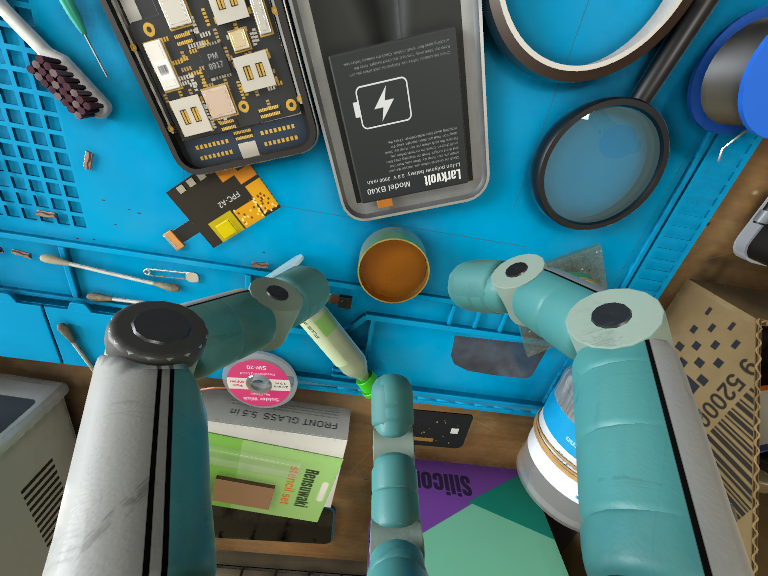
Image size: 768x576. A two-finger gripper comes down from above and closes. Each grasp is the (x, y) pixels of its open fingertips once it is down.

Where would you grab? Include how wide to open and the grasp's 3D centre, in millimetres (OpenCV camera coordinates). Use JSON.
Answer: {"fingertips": [[57, 112], [98, 64]], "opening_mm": 32, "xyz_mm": [-136, -88, 152]}

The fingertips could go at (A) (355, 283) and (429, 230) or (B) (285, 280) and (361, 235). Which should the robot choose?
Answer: A

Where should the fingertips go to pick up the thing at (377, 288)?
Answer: [[340, 264], [446, 257]]

